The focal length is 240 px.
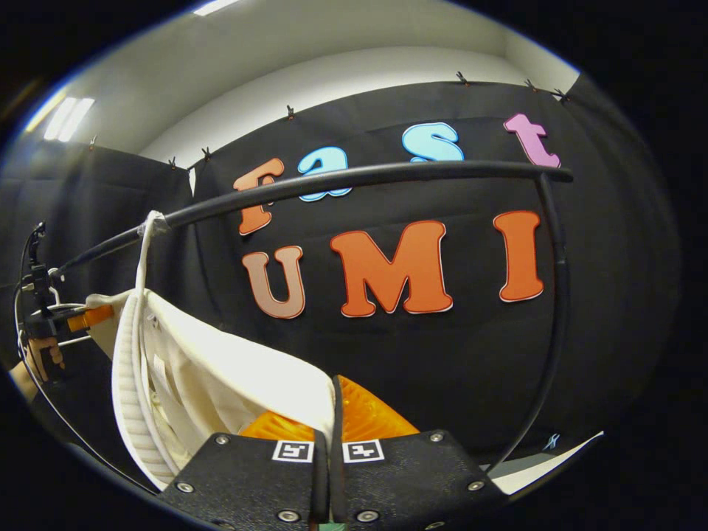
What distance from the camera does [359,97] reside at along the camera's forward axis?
802 millimetres

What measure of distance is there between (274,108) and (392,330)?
4.301 feet

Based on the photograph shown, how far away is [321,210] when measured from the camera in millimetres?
828

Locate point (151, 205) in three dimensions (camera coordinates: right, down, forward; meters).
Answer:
(-1.081, -0.389, 0.892)

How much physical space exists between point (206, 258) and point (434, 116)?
4.315 feet

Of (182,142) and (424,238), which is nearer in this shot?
(424,238)

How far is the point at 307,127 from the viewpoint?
2.844 ft

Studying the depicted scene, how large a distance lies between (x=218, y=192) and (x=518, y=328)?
1.479 metres

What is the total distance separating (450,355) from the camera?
677mm

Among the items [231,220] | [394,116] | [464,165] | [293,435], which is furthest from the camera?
[231,220]

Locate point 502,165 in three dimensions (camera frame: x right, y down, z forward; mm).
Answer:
(145, -108, 174)

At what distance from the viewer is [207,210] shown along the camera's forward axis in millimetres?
179

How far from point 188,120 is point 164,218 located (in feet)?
5.200

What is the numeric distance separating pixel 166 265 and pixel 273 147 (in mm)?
852

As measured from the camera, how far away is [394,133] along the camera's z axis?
75.4 centimetres

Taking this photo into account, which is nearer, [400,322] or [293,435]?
[293,435]

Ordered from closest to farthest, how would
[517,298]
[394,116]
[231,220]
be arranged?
[517,298] → [394,116] → [231,220]

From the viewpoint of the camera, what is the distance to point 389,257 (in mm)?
748

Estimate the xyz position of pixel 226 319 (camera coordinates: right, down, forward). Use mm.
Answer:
(-632, 310, 1033)

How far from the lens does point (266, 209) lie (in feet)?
3.010

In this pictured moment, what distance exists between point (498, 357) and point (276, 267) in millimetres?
898

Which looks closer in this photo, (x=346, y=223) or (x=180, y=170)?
(x=346, y=223)

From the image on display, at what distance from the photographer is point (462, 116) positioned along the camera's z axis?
26.66 inches
